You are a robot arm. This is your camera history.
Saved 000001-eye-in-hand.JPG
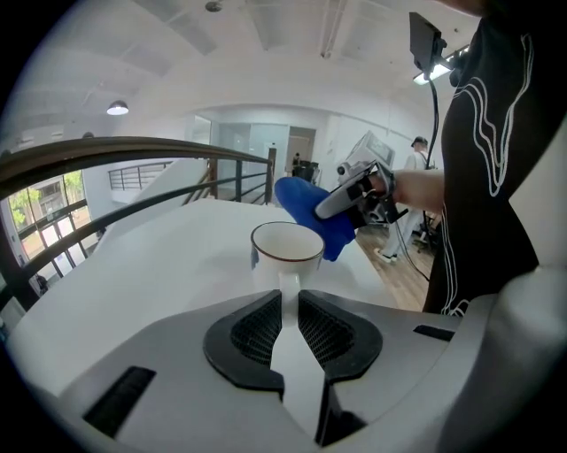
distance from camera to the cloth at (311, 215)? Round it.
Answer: Estimated at 8 inches.
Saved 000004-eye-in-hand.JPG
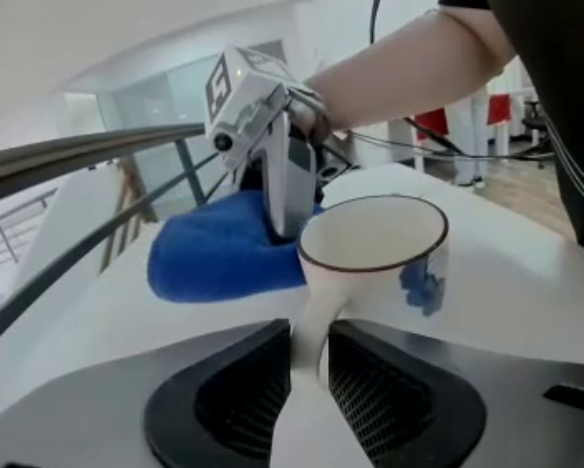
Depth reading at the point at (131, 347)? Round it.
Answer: 9 inches from the camera.
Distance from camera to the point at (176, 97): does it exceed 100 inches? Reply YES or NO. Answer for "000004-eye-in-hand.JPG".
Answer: YES.
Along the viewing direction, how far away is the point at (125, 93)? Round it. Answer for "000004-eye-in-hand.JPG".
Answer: The point at (125, 93) sits about 158 inches away.
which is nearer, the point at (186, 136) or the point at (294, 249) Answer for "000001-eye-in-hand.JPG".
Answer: That would be the point at (294, 249).
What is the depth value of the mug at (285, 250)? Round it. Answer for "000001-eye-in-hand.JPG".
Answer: 6 inches, roughly.
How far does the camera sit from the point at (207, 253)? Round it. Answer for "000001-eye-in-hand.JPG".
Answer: Looks like 10 inches.
